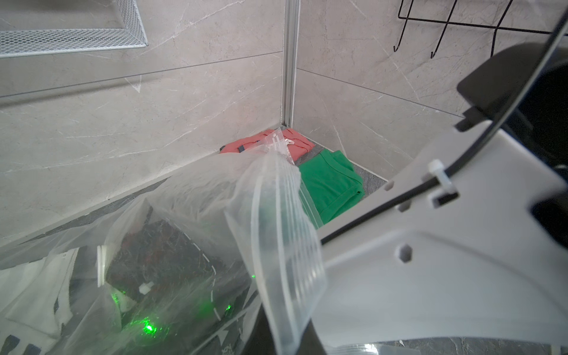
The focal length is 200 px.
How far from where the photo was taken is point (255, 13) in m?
0.551

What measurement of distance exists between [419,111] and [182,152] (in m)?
0.637

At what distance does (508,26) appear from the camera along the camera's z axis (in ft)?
1.142

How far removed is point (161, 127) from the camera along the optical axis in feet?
1.635

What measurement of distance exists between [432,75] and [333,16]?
0.966ft

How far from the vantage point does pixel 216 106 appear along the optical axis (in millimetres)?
583

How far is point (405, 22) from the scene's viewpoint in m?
0.442

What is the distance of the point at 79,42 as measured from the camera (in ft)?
0.914

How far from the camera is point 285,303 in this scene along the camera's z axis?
0.233 feet

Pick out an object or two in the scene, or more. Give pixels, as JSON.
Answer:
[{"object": "zip strip", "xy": [286, 245]}]

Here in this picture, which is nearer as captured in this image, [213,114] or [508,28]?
[508,28]

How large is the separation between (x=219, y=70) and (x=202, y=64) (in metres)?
0.049

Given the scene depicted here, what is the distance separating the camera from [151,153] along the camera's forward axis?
50.5 cm

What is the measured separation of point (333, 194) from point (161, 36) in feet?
1.659

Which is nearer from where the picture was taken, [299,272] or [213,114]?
[299,272]

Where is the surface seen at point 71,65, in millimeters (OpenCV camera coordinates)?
(-373, -173, 347)

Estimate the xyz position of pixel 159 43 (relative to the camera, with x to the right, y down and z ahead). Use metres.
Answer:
(-0.264, -0.254, 0.422)

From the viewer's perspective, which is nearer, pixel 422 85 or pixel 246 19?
pixel 422 85
